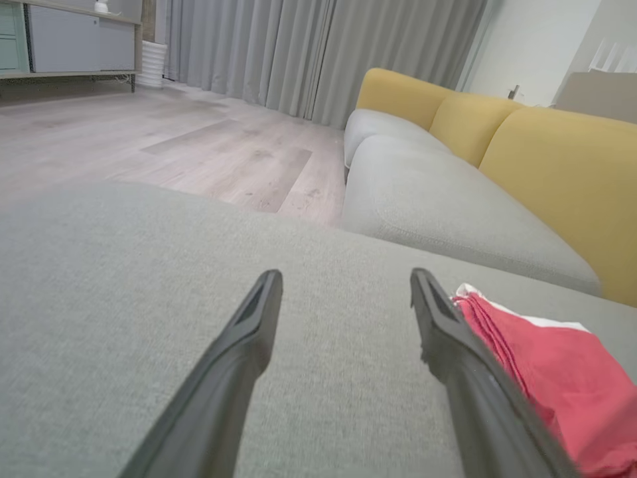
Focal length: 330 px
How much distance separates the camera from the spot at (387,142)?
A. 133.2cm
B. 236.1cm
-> A. 133.2cm
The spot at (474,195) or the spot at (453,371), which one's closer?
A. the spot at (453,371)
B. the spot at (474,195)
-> A. the spot at (453,371)
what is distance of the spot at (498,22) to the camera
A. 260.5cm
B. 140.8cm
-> A. 260.5cm
